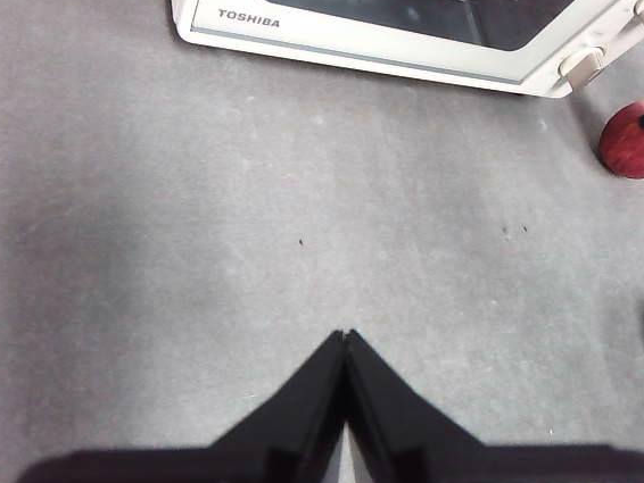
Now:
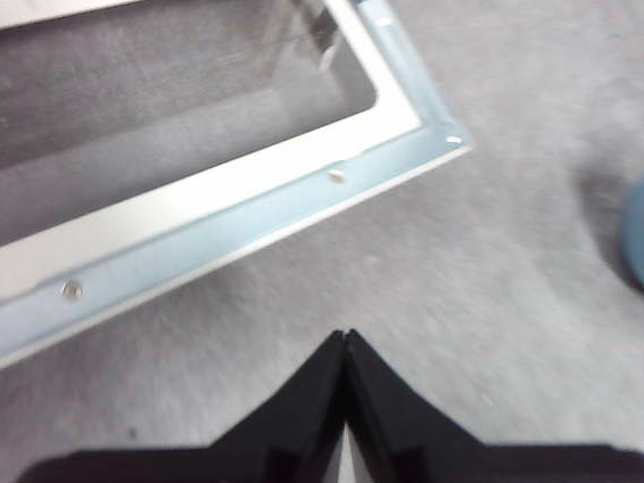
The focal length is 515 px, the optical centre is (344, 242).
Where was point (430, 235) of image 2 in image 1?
[533, 305]
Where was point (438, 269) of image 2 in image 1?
[534, 330]
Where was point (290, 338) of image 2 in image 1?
[433, 331]
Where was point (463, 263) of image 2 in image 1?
[552, 333]
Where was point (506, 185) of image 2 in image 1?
[591, 294]
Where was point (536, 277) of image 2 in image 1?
[600, 365]
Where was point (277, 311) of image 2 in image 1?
[428, 311]
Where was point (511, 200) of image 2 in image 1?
[592, 305]
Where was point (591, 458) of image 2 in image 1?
on the gripper
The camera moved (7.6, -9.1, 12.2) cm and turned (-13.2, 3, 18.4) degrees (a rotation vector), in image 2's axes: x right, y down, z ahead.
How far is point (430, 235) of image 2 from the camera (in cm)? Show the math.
Same point in image 1: (533, 305)
Lens distortion: small
Without the rotation = (533, 305) rotated by (13.2, -3, -18.4) degrees = (496, 129)
Shift in y = 129 - 235 = -106 px
Pixels from centre = 129 - 242 = -113 px
Depth = (focal length · move down - pixels from centre · move ahead) / shift = (515 · (-9.1) - (-113) · 12.2) / (-106) = (-4686.5 - (-1378.6)) / (-106) = -3307.9 / (-106) = 31.2 cm
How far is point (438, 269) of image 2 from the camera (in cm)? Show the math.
Same point in image 1: (534, 330)
Lens distortion: small
Without the rotation = (534, 330) rotated by (13.2, -3, -18.4) degrees = (503, 153)
Shift in y = 153 - 269 = -116 px
Pixels from centre = 153 - 242 = -89 px
Depth = (focal length · move down - pixels from centre · move ahead) / shift = (515 · (-9.1) - (-89) · 12.2) / (-116) = (-4686.5 - (-1085.8)) / (-116) = -3600.7 / (-116) = 31.0 cm
